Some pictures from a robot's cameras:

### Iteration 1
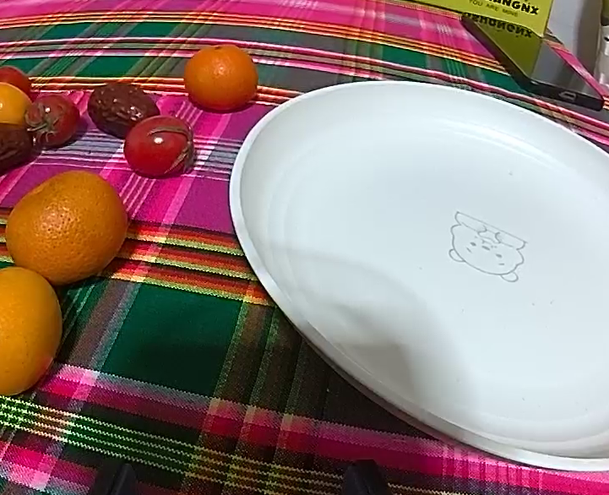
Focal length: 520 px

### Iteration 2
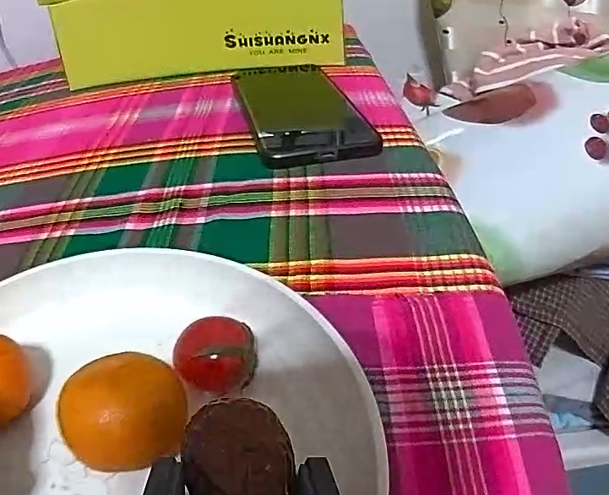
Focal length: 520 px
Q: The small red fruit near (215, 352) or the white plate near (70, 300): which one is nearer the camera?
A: small red fruit
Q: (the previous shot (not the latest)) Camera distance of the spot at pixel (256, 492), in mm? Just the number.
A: 116
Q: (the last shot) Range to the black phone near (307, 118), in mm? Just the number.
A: 338
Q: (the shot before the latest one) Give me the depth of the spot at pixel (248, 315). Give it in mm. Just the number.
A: 159
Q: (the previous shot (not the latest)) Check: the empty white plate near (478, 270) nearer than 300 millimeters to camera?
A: yes
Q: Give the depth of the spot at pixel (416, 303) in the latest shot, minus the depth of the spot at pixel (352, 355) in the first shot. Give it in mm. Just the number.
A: 67
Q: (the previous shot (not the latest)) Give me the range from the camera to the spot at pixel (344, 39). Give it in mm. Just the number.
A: 360
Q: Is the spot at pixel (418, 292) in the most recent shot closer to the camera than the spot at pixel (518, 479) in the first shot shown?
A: no
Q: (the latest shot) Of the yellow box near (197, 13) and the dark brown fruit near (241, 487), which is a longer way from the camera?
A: yellow box
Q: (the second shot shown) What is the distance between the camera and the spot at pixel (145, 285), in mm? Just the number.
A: 197
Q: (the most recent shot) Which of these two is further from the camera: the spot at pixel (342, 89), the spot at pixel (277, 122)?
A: spot at pixel (342, 89)
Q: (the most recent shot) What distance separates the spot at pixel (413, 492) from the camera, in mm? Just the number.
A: 145
